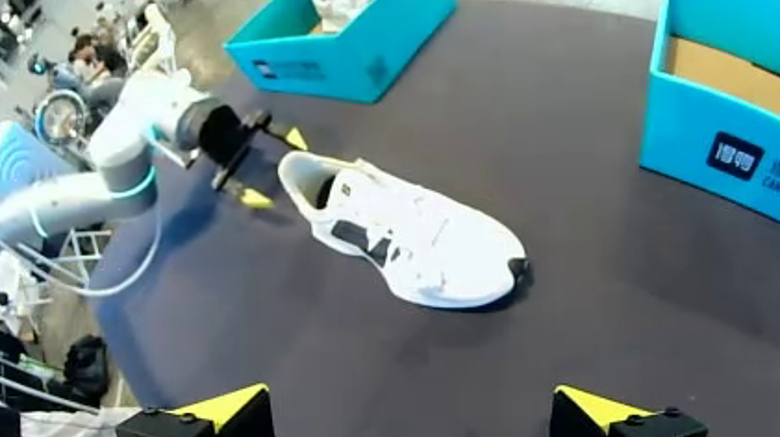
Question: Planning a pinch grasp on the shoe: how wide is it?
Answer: approx. 102 mm

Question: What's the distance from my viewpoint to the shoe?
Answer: approx. 377 mm

